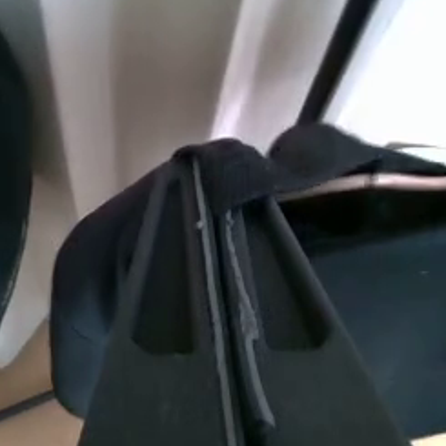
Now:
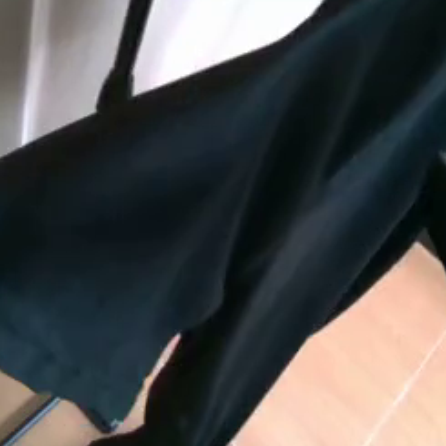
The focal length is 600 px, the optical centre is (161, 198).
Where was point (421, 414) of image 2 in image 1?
out of view
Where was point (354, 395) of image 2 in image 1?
out of view
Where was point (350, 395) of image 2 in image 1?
out of view
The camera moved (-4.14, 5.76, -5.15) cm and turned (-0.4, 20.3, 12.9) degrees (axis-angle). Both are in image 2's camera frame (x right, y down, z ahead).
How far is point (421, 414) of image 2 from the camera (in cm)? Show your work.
In image 1: out of view, so can't triangulate
Estimated depth ≈ 138.1 cm
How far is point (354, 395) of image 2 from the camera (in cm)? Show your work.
In image 1: out of view, so can't triangulate
Estimated depth ≈ 137.1 cm
